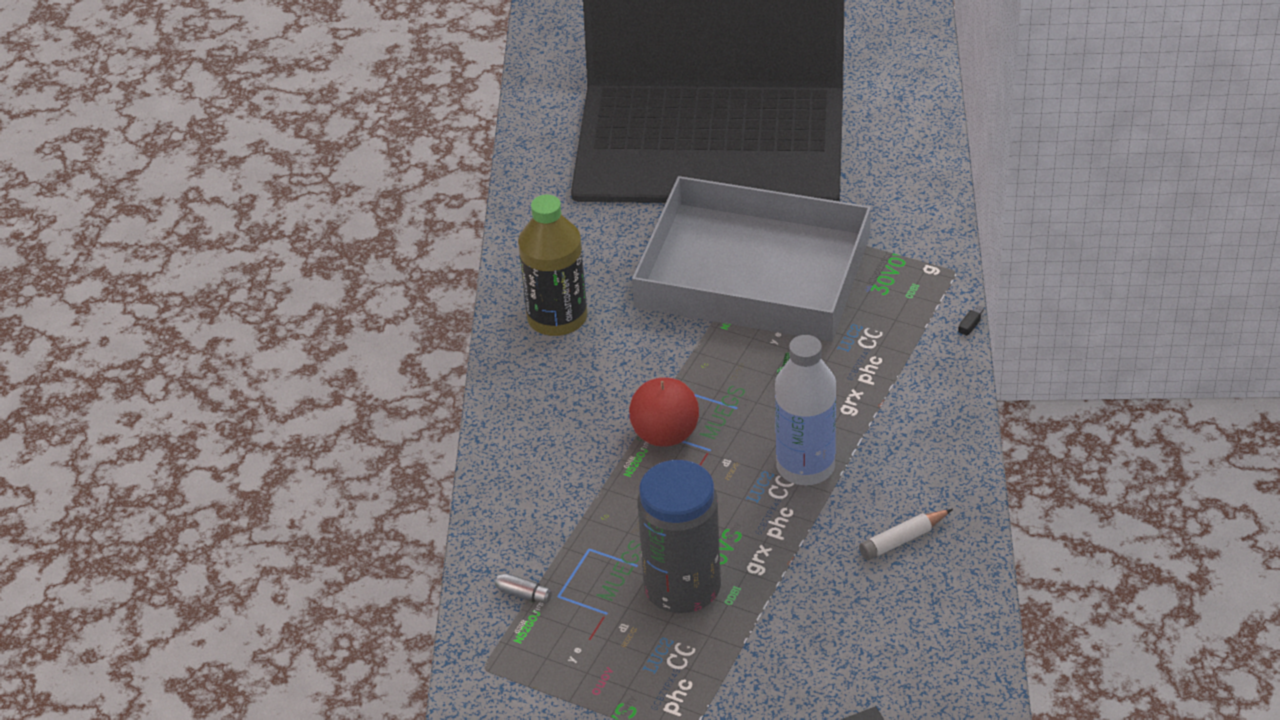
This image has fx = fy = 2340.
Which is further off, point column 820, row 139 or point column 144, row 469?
point column 144, row 469
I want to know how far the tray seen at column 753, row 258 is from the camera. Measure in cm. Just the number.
254
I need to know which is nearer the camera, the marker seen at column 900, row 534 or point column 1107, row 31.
marker seen at column 900, row 534
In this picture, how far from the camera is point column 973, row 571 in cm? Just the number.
221
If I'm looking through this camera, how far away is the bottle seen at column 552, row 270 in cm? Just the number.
241
